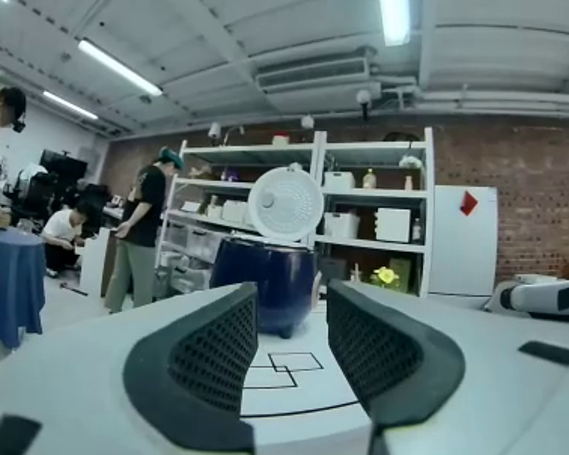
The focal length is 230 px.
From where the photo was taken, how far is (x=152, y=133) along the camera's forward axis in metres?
4.20

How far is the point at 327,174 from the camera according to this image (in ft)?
6.41

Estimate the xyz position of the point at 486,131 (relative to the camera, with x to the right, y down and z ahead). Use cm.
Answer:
(223.0, -91.8, 182.0)

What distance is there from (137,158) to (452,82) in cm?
576.4

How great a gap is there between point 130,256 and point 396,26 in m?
2.72

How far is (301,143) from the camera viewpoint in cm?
215.3

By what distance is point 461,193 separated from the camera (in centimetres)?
148.2

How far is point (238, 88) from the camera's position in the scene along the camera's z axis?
2743mm

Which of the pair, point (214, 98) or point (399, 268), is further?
point (214, 98)

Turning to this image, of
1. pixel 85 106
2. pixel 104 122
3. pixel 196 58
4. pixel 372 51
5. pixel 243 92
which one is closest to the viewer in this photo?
pixel 372 51

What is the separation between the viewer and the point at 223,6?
54.59 inches

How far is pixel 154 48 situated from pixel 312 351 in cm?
325.0

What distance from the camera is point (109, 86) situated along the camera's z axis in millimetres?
2911

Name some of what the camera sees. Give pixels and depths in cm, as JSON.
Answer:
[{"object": "cooker", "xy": [267, 283], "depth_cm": 50.9}]

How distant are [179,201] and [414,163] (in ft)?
9.95

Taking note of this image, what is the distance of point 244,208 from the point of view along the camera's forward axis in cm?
222.0

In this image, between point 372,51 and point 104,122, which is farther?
point 104,122

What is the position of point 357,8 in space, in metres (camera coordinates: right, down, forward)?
(0.596, -1.731, 1.238)
